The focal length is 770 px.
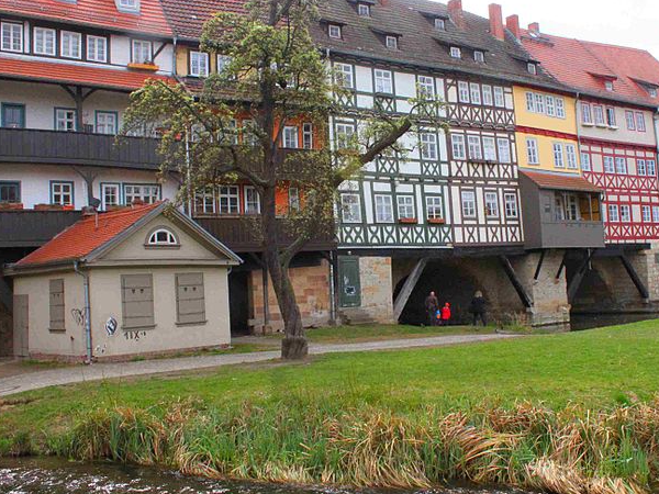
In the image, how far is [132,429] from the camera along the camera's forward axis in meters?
10.8

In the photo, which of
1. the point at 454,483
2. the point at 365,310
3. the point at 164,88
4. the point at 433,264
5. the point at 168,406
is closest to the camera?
the point at 454,483

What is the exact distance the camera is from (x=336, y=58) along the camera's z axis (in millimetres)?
29763

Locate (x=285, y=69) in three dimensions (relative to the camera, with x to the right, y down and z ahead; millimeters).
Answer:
(-990, -3961, 17186)

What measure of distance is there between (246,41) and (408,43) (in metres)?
18.2

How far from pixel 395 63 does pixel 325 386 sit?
21.7m

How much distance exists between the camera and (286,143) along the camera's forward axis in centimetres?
2828

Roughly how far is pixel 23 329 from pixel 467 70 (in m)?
21.2

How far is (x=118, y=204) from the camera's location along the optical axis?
977 inches

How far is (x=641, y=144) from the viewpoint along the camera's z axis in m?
41.7

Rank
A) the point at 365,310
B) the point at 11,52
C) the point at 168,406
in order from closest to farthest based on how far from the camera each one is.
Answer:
the point at 168,406
the point at 11,52
the point at 365,310

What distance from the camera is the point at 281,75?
17127 millimetres

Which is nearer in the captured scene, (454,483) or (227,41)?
(454,483)

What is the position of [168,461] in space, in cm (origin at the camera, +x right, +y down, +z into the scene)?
(-213, 285, 1029)

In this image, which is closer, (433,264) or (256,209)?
(256,209)

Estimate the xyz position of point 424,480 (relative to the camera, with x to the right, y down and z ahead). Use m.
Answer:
(1.10, 2.69, 8.83)

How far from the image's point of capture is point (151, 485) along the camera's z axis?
9.38m

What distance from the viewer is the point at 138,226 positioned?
19.7 metres

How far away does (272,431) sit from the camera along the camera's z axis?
10.0 meters

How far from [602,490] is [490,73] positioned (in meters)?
28.5

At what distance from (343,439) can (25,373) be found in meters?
11.0

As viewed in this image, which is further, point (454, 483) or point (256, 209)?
point (256, 209)

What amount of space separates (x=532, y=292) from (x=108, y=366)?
868 inches
